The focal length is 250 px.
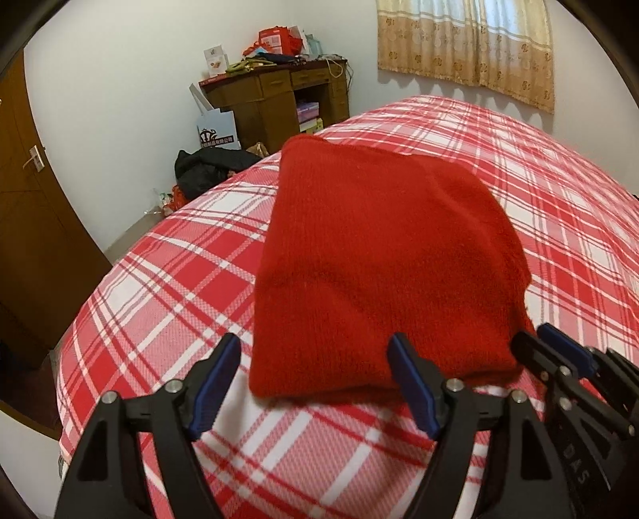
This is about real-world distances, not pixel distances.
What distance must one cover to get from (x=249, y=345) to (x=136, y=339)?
3.84 inches

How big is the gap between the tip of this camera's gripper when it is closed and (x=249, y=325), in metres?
0.047

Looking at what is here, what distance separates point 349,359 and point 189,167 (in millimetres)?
1655

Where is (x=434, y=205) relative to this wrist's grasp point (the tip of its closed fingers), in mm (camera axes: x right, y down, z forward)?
(80, -77, 10)

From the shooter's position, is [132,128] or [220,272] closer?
[220,272]

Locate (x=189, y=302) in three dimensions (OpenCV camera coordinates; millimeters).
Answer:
(-93, 24, 170)

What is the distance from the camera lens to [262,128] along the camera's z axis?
1.314 m

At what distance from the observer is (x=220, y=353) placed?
9.2cm

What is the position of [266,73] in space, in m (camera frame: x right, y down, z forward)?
(-0.267, -1.177, 1.085)

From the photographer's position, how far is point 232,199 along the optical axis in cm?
27.2

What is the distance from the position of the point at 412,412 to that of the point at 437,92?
7.222 ft

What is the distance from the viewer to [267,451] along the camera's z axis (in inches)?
4.01

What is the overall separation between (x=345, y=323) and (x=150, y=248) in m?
0.242

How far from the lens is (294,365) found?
0.105 meters

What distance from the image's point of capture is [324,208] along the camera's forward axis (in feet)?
0.459

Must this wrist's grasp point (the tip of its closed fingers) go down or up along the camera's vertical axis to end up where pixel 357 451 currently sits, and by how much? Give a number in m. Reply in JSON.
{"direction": "down", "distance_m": 0.058}

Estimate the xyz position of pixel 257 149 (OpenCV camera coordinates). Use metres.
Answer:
(-0.331, -0.753, 1.350)

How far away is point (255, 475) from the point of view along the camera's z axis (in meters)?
0.092

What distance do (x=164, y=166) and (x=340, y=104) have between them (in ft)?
4.989

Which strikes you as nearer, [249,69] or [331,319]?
[331,319]

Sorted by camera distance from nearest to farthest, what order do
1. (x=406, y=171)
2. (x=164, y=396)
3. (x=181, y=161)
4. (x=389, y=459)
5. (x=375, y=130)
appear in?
(x=164, y=396) → (x=389, y=459) → (x=406, y=171) → (x=375, y=130) → (x=181, y=161)

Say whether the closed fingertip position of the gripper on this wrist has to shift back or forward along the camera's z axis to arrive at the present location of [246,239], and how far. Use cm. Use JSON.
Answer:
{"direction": "forward", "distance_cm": 8.2}

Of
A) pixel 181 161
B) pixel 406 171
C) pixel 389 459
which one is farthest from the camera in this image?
pixel 181 161

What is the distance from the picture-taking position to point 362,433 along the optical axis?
105 mm

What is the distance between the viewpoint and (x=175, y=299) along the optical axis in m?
0.173

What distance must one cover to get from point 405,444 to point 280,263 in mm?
117

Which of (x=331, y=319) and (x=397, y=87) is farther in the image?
(x=397, y=87)
